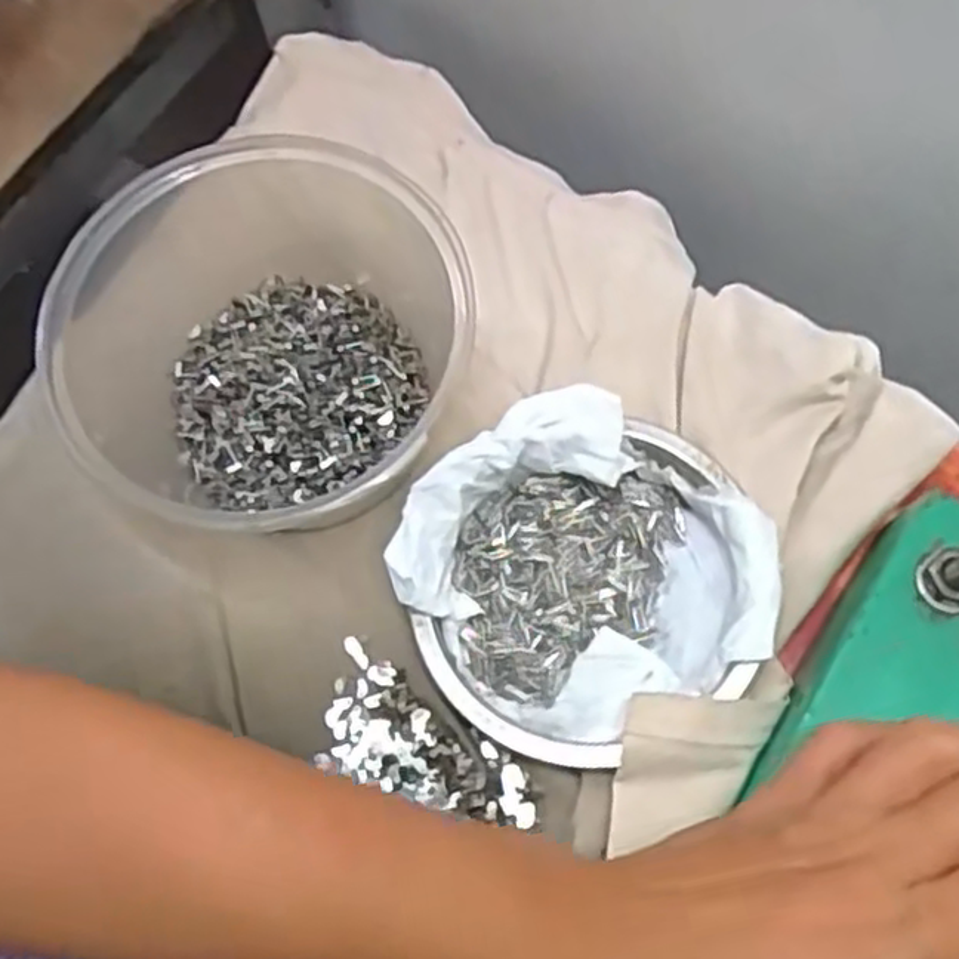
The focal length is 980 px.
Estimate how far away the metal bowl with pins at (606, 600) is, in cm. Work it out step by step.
Endpoints: (516, 403), (730, 697)
Physical span ~ 13.0 cm
Apparent span = sqrt((730 - 516)**2 + (697 - 403)**2) = 364 px
Depth = focal length * physical span / apparent span = 980 * 13.0 / 364 = 35.0 cm
